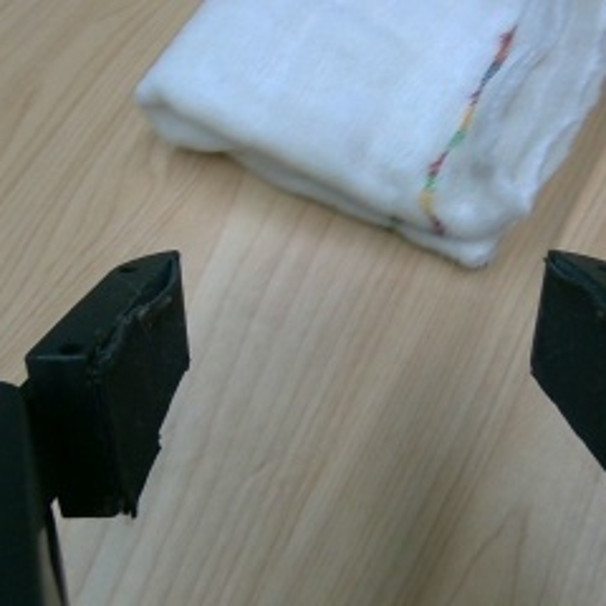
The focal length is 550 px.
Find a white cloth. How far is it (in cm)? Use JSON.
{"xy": [402, 107], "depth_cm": 16.5}
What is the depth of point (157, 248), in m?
0.18
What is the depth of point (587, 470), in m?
0.14
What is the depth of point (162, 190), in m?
0.20
